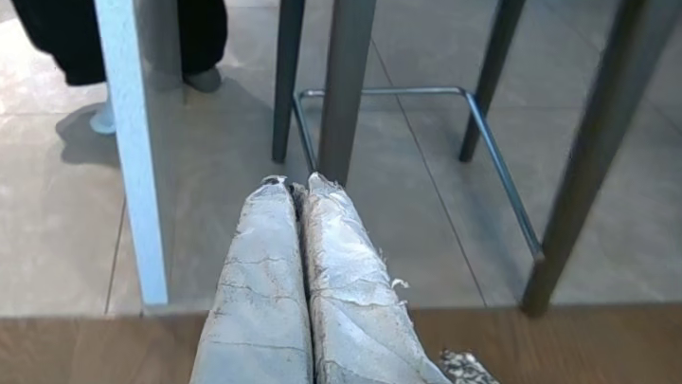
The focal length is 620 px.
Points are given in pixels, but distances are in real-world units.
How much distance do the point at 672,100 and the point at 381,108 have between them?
2.287ft

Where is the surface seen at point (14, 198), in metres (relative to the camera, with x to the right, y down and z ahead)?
(-0.620, 0.010, 1.086)

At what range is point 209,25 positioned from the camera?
1.350 m

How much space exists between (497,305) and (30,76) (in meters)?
1.204

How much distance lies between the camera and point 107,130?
4.217 ft

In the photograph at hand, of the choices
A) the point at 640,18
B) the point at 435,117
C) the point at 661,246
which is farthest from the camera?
the point at 435,117

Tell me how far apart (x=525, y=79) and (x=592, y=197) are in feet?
2.732

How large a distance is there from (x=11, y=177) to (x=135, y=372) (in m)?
0.554

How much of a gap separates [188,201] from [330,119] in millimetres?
498

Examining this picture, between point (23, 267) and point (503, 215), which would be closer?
point (23, 267)

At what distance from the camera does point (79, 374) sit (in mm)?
815

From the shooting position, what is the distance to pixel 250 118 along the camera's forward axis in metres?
1.383

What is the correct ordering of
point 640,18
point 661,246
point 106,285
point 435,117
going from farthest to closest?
point 435,117
point 661,246
point 106,285
point 640,18

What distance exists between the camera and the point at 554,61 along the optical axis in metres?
1.736

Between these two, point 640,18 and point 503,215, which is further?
point 503,215

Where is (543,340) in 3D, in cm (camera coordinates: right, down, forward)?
(30.0, 22.7, 97.8)

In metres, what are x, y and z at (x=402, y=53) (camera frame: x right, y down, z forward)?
(0.150, -0.364, 1.700)

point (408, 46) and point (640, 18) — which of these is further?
point (408, 46)

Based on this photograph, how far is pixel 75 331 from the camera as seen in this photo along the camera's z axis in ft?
2.858

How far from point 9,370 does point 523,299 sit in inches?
30.90

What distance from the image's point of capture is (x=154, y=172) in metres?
0.799

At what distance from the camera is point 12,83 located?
4.660 ft

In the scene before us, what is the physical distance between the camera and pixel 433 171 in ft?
4.243
